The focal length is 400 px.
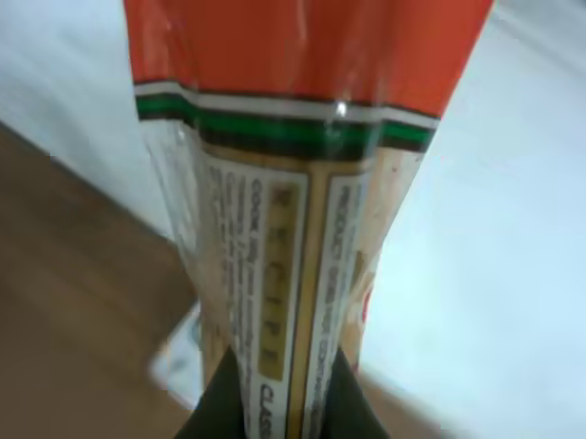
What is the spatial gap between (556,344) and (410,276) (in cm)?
13.0

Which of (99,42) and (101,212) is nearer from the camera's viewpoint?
(99,42)

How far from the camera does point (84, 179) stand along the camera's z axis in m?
0.492

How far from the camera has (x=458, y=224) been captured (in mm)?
314

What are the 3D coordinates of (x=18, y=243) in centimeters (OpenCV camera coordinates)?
(-28.9, 2.5, 40.6)

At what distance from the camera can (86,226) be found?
0.451 m

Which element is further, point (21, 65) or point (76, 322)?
point (21, 65)

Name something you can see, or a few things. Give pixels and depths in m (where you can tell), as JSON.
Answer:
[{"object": "packet", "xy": [285, 183]}, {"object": "wall", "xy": [540, 183], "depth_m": 0.271}]

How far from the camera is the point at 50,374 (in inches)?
13.59

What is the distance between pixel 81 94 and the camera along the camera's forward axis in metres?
0.414

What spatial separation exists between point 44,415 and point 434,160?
37.7 cm

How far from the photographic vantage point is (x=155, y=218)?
0.483m

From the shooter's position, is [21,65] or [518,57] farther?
[21,65]

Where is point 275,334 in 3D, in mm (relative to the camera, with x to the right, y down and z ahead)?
(-3, 19, 65)

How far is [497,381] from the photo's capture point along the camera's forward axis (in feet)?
1.291

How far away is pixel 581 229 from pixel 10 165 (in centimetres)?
57.4

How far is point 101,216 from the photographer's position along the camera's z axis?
46.8 cm

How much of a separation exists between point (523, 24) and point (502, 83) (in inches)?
1.32
